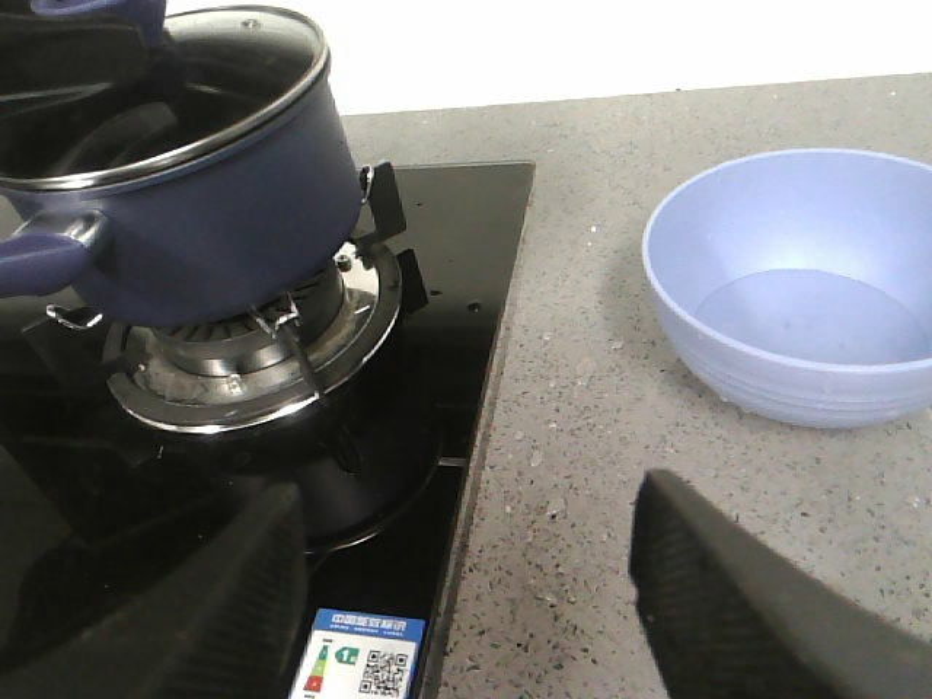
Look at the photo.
In the approach direction, what's the distance between the fingertips and the light-blue bowl at (795, 283)? (Unit: inches) No need to be exact.

10 inches.

Left or right: where is the light-blue bowl at (795, 283) relative to the jaws?

Right.

